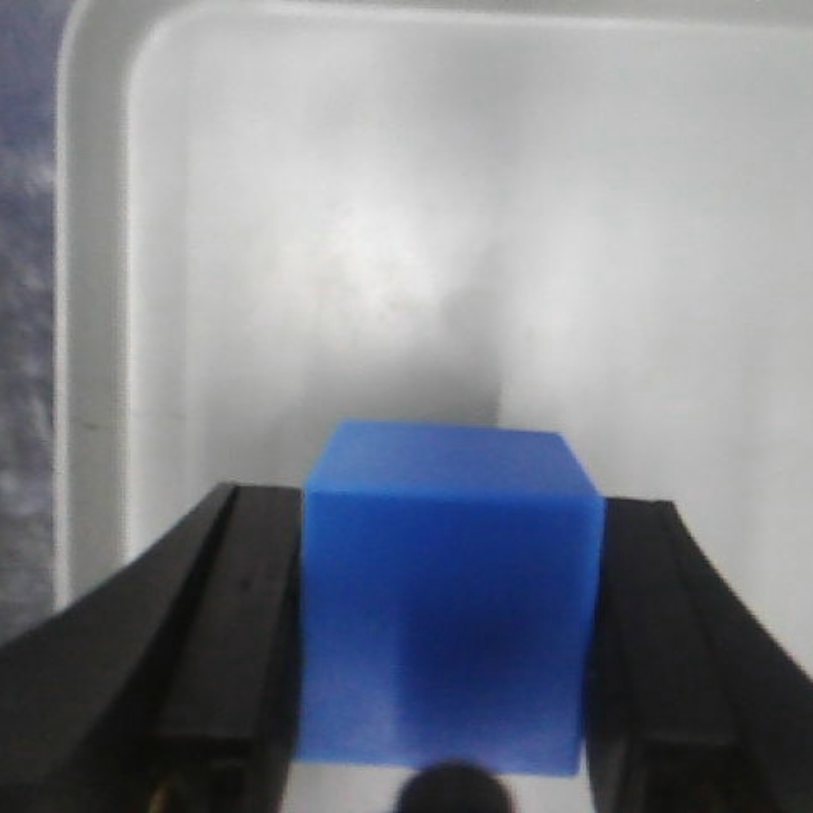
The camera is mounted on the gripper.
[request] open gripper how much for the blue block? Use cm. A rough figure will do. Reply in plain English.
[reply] Looks like 3 cm.
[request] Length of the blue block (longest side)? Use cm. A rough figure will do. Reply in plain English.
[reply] My estimate is 5 cm.
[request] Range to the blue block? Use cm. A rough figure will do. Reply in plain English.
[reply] I'd estimate 10 cm.
